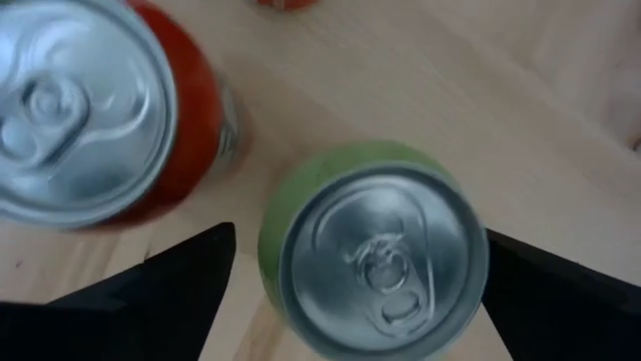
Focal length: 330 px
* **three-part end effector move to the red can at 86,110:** Left by 0.061 m, up by 0.046 m, back by 0.027 m
